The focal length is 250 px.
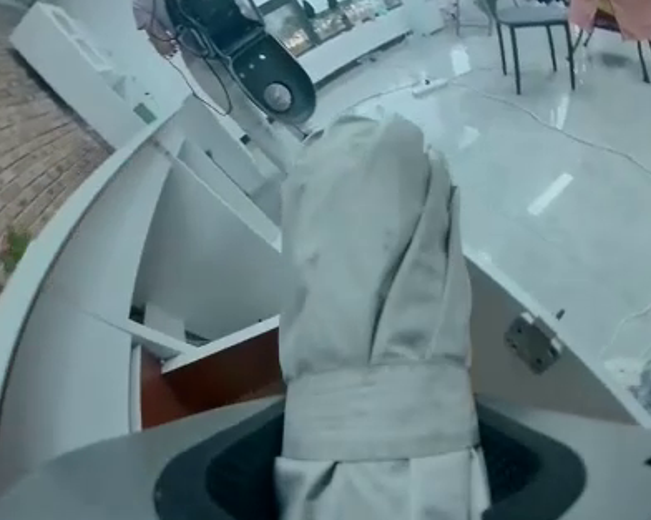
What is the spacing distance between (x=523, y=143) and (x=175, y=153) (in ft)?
4.78

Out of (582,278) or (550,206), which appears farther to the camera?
(550,206)

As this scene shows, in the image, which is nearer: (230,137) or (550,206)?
(550,206)

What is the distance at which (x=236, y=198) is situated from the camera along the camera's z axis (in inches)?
39.30

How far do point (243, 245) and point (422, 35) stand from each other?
3571 millimetres

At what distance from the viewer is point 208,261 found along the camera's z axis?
75.4 cm

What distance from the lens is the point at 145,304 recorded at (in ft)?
2.44

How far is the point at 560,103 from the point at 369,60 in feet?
7.68

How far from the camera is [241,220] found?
720mm

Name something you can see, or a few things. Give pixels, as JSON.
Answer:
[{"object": "umbrella", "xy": [369, 288]}]

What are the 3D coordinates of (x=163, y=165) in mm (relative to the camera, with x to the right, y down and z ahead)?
(-351, -201, 492)

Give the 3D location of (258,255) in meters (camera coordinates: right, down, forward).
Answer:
(-0.217, -0.016, 0.813)

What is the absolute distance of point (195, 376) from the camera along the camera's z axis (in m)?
0.21

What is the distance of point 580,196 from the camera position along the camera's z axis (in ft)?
2.30

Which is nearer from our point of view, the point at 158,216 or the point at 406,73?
the point at 158,216

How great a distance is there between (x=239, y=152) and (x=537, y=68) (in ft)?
7.51

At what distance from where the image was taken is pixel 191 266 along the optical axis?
2.426ft

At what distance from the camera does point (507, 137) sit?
3.417 ft
